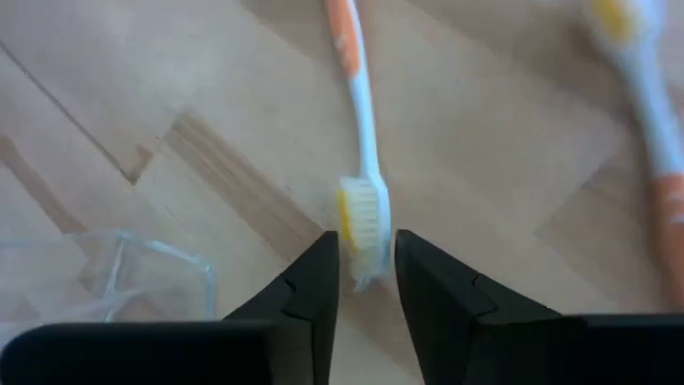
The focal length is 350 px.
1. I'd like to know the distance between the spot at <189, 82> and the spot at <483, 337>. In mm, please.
They're about 140mm apart.
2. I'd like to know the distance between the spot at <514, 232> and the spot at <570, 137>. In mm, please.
They're about 34mm apart.
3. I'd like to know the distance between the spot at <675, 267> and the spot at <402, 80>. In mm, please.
They're about 99mm apart.
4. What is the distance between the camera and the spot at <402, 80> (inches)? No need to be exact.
Estimated at 5in.
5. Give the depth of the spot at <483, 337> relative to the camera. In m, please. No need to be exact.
Looks like 0.06m.
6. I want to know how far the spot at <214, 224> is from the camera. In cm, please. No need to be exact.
Around 14cm.
